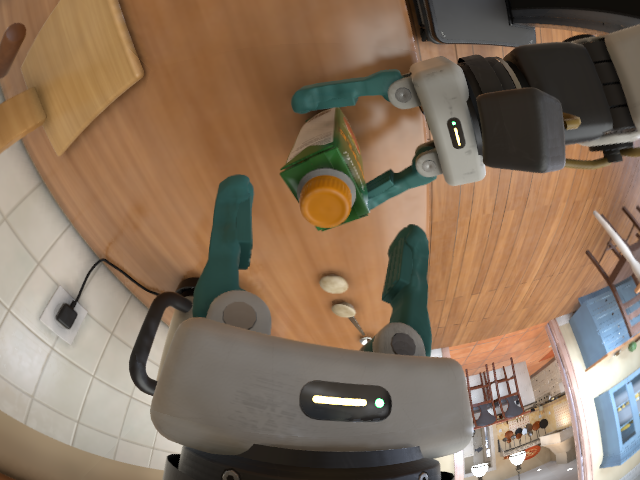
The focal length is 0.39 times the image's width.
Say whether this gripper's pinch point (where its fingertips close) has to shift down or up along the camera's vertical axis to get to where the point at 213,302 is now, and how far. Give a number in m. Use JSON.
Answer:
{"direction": "down", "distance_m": 0.029}

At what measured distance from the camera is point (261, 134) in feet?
0.715

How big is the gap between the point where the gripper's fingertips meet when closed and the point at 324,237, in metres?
0.178

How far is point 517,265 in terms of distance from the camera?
157.2 cm

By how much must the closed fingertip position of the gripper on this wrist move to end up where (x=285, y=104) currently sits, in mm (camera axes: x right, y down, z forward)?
(-34, -108, 75)

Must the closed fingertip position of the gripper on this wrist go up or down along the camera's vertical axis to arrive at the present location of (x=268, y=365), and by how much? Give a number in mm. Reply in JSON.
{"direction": "down", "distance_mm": 35}

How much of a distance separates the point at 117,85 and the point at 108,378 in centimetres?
53.9

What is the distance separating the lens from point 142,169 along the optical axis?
0.807 feet

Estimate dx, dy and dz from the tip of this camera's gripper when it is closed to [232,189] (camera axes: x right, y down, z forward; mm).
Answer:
(-40, -9, -24)

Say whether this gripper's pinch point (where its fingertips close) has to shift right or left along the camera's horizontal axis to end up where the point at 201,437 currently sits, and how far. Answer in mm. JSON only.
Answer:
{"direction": "left", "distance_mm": 23}

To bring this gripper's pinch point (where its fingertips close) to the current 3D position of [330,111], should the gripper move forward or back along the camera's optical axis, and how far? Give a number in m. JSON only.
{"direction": "forward", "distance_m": 0.059}

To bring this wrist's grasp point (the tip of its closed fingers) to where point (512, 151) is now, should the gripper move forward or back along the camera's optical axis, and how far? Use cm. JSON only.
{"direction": "back", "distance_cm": 7.0}

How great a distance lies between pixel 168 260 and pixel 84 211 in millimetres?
193

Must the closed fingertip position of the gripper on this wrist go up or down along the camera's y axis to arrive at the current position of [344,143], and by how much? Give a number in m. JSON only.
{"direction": "up", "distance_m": 0.043}

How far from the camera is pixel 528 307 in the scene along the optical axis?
198.9 centimetres

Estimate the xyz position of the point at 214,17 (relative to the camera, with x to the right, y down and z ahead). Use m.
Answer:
(-0.089, -0.189, 0.139)

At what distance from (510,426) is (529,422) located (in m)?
0.629

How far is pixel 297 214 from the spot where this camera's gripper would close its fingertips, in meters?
0.161

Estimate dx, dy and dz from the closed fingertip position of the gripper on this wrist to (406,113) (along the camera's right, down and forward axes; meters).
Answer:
(0.073, -0.100, 0.071)

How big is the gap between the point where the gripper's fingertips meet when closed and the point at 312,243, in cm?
18.7
